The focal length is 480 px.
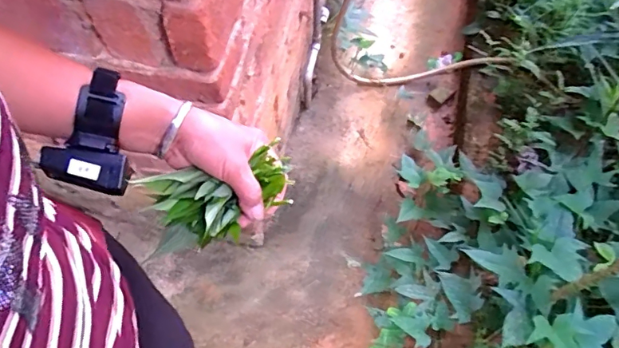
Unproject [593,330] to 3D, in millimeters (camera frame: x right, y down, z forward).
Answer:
(504, 277, 859)

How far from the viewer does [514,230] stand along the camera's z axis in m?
1.083

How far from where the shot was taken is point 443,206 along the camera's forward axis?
1.205 metres

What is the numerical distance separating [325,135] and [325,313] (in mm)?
521

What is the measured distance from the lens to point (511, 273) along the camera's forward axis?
0.978m

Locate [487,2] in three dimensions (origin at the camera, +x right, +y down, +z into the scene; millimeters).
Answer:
(591, -567, 1602)

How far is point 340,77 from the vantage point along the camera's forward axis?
1524mm

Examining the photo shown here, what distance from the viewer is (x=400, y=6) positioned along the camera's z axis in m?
1.708

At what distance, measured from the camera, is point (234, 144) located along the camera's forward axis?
43.5 centimetres

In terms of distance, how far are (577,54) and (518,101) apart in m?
0.200

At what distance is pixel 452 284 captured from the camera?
1084 millimetres

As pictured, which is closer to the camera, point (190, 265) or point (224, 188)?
point (224, 188)

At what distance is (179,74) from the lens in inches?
24.29

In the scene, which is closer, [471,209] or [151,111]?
[151,111]

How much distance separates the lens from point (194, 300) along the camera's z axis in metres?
1.246

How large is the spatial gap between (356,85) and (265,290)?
2.267 ft

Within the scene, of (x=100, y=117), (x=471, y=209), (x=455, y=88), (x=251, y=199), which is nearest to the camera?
(x=100, y=117)

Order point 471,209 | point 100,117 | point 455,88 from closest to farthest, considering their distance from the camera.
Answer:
1. point 100,117
2. point 471,209
3. point 455,88

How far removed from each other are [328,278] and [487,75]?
0.733 m

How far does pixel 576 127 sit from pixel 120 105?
113.2 cm

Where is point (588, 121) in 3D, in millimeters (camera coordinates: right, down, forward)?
(682, -128, 1182)

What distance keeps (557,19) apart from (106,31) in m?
1.205
